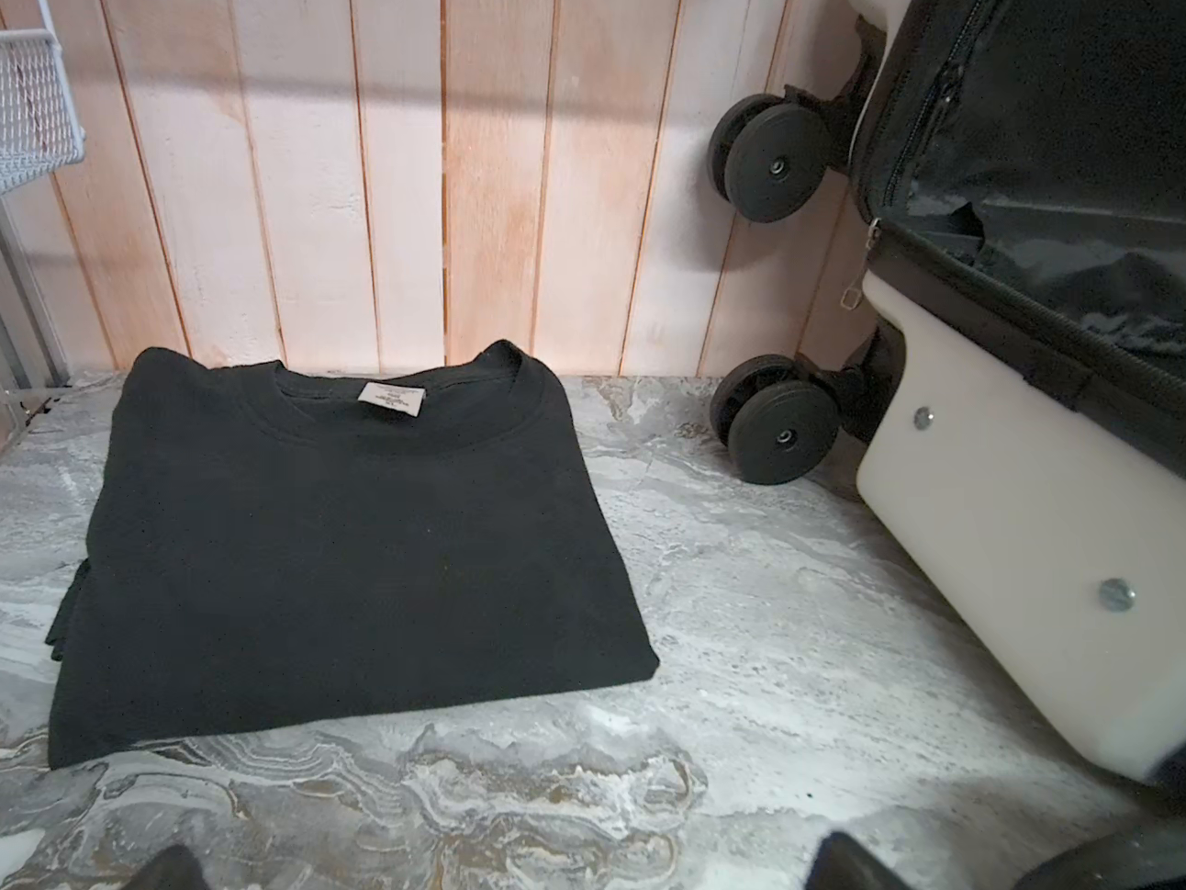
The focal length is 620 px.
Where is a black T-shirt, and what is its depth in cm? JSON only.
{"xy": [342, 557], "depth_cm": 25.8}
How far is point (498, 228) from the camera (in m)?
0.423
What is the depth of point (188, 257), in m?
0.413
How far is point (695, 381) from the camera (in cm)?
44.3
